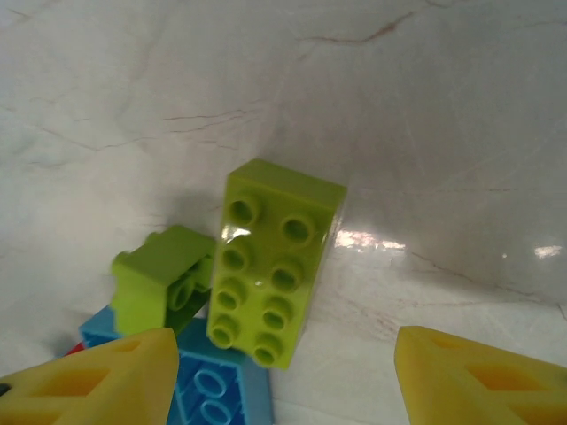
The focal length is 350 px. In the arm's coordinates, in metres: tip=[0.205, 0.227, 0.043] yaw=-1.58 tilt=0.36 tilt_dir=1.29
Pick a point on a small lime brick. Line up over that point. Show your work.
Small lime brick: pixel (159, 279)
Spot straight below the gripper: (301, 313)
Gap right in the image ≈ -0.043 m
Gap up in the image ≈ 0.009 m
Image right, in the arm's axes = (cos(yaw), sin(yaw)) = (cos(-1.58), sin(-1.58)) = (-0.009, -1.000)
Image up, in the arm's axes = (-sin(yaw), cos(yaw)) = (1.000, -0.009)
Move = gap right · image right + gap up · image up = -0.043 · (-0.009, -1.000) + 0.009 · (1.000, -0.009) = (0.009, 0.043) m
Goal = tip + move = (0.205, 0.227) + (0.009, 0.043) = (0.214, 0.270) m
Distance to move = √(0.009² + 0.043²) = 0.044 m
Already lined up (within 0.02 m)? 0.044 ≥ 0.02, so no
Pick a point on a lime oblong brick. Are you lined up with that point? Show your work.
Lime oblong brick: pixel (276, 261)
Spot straight below the gripper: (301, 313)
Gap right in the image ≈ -0.007 m
Gap up in the image ≈ 0.017 m
Image right, in the arm's axes = (cos(yaw), sin(yaw)) = (cos(-1.58), sin(-1.58)) = (-0.009, -1.000)
Image up, in the arm's axes = (-sin(yaw), cos(yaw)) = (1.000, -0.009)
Move = gap right · image right + gap up · image up = -0.007 · (-0.009, -1.000) + 0.017 · (1.000, -0.009) = (0.017, 0.007) m
Goal = tip + move = (0.205, 0.227) + (0.017, 0.007) = (0.222, 0.234) m
Distance to move = √(0.017² + 0.007²) = 0.018 m
Lined up (within 0.02 m)? 0.018 < 0.02, so yes
